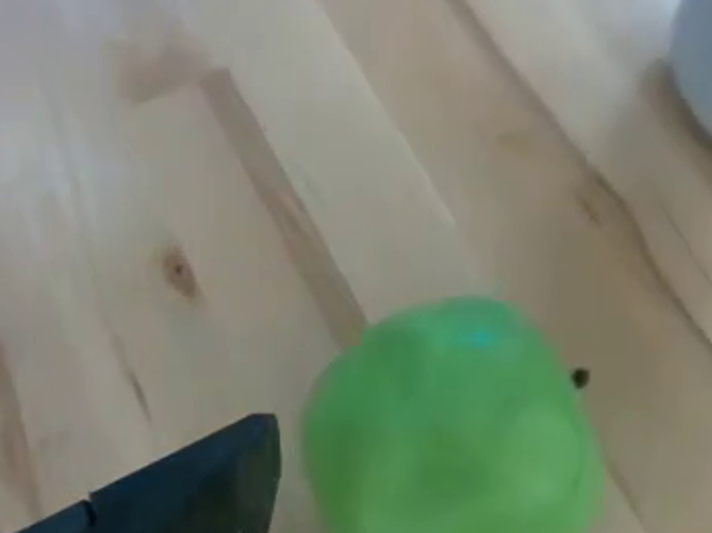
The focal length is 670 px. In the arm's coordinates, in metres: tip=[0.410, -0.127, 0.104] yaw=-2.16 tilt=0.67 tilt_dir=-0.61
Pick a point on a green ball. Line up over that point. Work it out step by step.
Green ball: pixel (453, 459)
Spot straight below the gripper: (504, 471)
Error right in the image ≈ -0.011 m
Error up in the image ≈ 0.002 m
Image right, in the arm's axes = (cos(yaw), sin(yaw)) = (cos(-2.16), sin(-2.16)) = (-0.556, -0.831)
Image up, in the arm's axes = (-sin(yaw), cos(yaw)) = (0.831, -0.556)
Move = error right × image right + error up × image up = -0.011 × (-0.556, -0.831) + 0.002 × (0.831, -0.556) = (0.008, 0.008) m
Target = tip + move = (0.410, -0.127) + (0.008, 0.008) = (0.418, -0.119) m
Distance to move = √(0.008² + 0.008²) = 0.011 m
Lined up before moving (within 0.02 m)? 0.011 < 0.02, so yes
